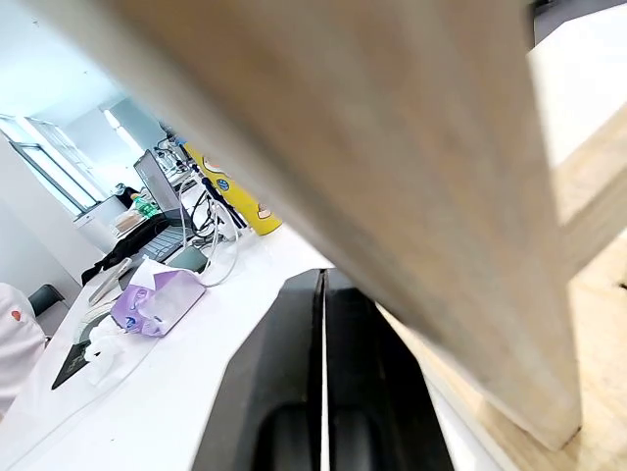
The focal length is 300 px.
Need depth of the spot at (298, 278) from the camera. Reply in plain English.
=> The distance from the camera to the spot at (298, 278) is 0.089 m.
Need depth of the spot at (209, 68) from the camera. Reply in plain English.
=> The distance from the camera to the spot at (209, 68) is 0.040 m.
Need depth of the spot at (489, 293) from the camera. Reply in plain English.
=> The distance from the camera to the spot at (489, 293) is 0.066 m.
